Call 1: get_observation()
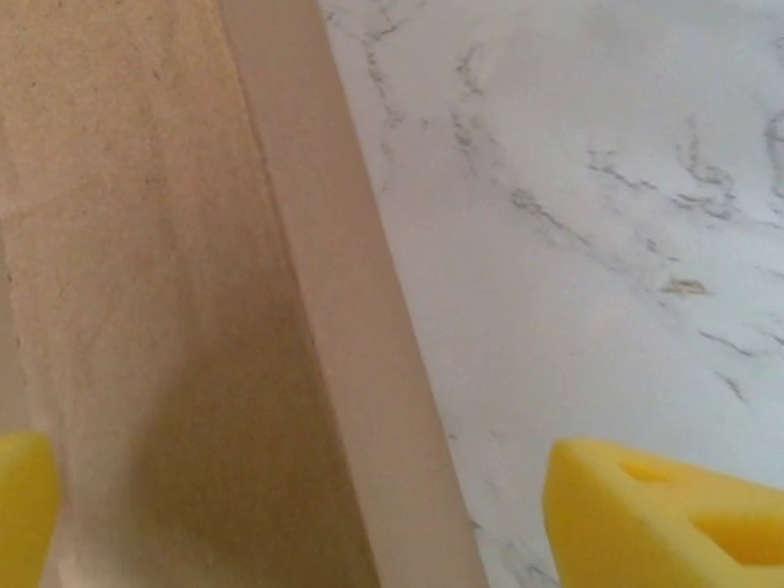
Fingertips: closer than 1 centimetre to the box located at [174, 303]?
nope

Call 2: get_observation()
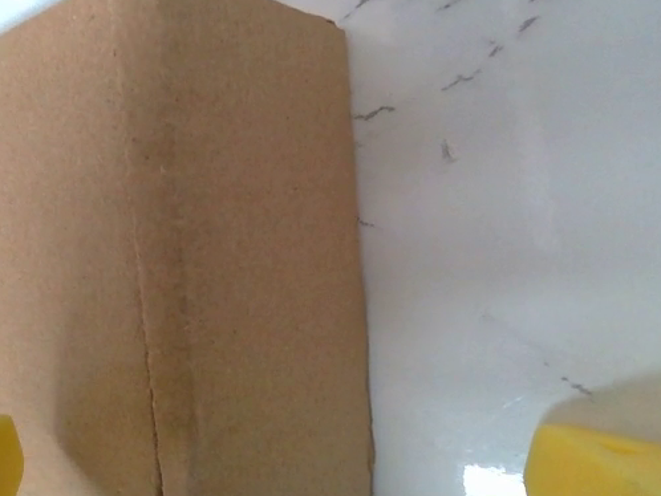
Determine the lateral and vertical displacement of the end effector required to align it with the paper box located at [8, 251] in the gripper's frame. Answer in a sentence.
Lining the jaws up with the paper box located at [8, 251] requires a translation of 5 centimetres left and 3 centimetres up.

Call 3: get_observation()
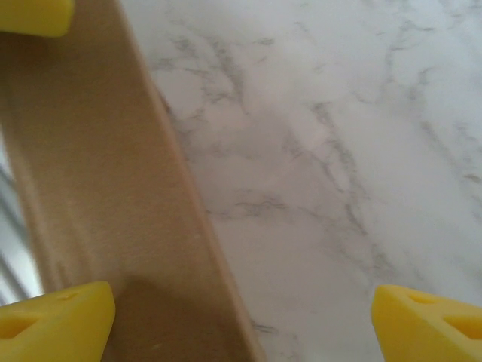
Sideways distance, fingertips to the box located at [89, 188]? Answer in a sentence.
The lateral move that lines the hand up with the box located at [89, 188] is 5 centimetres left.

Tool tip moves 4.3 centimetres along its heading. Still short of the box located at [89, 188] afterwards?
nope

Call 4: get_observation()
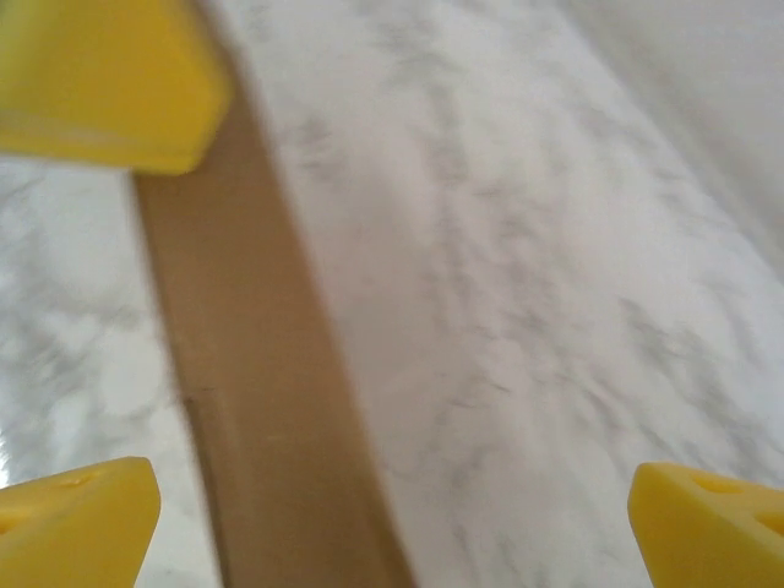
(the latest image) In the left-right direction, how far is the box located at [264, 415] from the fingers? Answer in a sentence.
With respect to the gripper tips, the lateral displacement of the box located at [264, 415] is 4 centimetres left.

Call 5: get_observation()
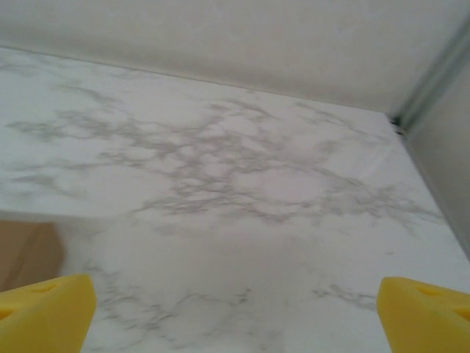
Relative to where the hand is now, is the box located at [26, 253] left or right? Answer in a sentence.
The lateral correction needed for the box located at [26, 253] is to the left.

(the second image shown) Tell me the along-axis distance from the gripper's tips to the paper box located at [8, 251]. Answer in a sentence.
The forward distance from the fingertips along the gripper's axis to the paper box located at [8, 251] is 2 centimetres.

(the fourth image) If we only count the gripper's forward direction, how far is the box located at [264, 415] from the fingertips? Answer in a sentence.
Only counting the approach direction, the box located at [264, 415] is forward of the fingertip plane by 5 centimetres.

